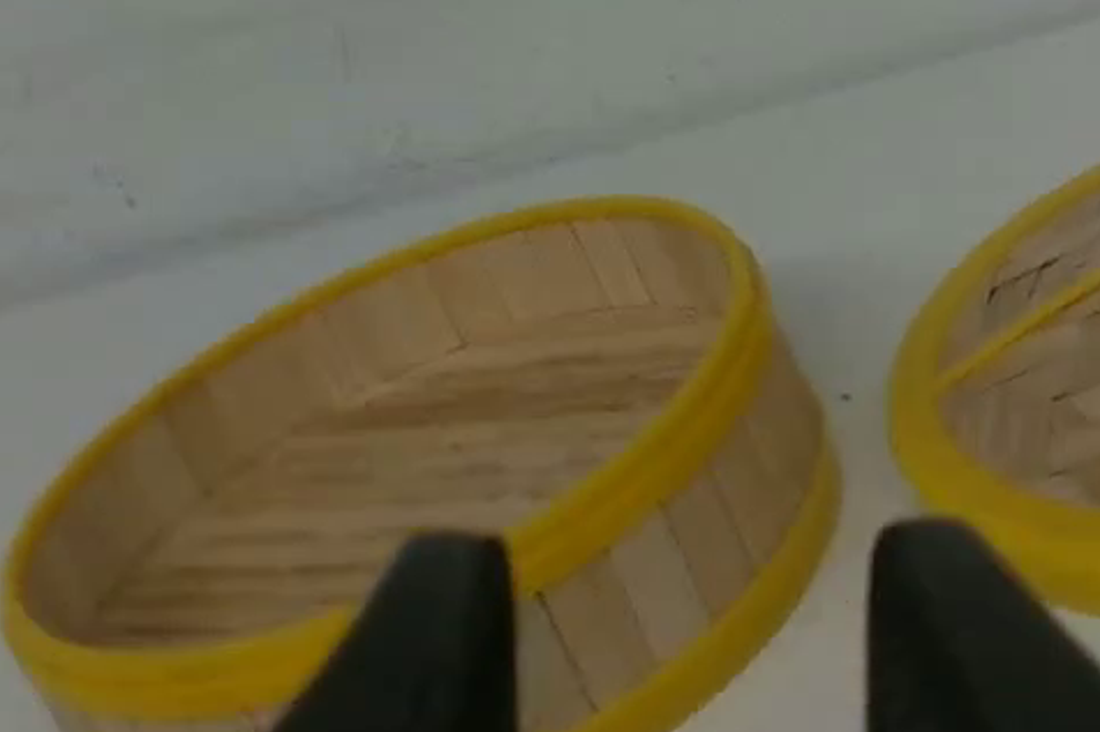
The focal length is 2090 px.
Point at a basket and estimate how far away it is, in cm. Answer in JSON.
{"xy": [534, 386], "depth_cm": 64.5}
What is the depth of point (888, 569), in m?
0.110
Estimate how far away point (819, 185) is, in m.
0.778
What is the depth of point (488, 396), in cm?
65.1
